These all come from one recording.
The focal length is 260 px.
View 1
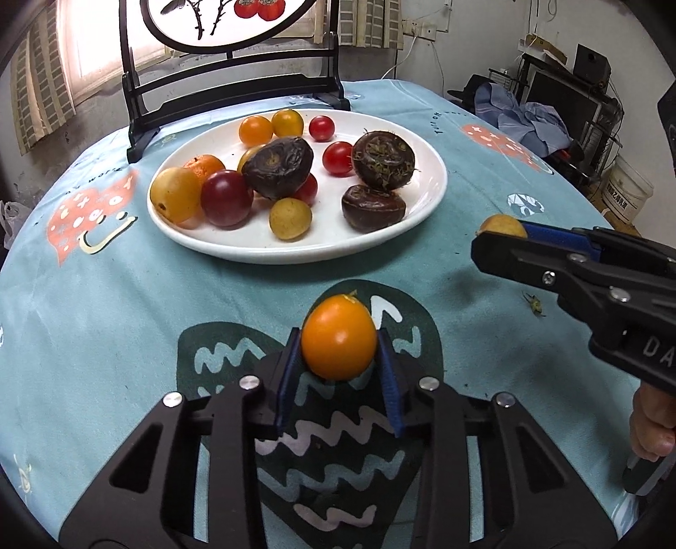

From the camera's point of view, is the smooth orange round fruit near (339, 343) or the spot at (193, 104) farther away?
The spot at (193, 104).

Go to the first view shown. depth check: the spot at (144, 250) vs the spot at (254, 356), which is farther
The spot at (144, 250).

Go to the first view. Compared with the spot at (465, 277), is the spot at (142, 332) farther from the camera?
No.

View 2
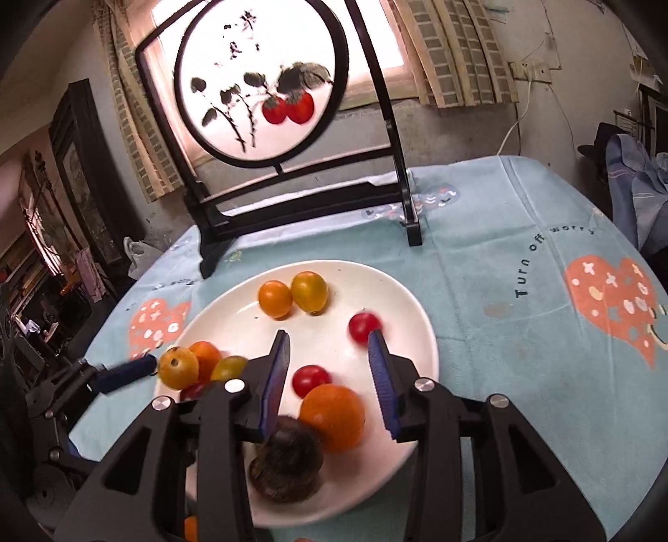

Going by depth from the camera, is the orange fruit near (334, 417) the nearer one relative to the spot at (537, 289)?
Yes.

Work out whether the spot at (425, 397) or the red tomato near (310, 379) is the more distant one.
The red tomato near (310, 379).

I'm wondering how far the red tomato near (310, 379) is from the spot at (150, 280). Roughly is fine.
Approximately 470 millimeters.

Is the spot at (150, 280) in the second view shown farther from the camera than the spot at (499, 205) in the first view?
Yes.

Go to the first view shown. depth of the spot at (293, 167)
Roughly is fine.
Approximately 145 millimeters.

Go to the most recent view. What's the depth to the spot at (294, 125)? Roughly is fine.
Approximately 291 millimeters.

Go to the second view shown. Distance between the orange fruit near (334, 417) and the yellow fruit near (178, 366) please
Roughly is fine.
Approximately 130 millimeters.

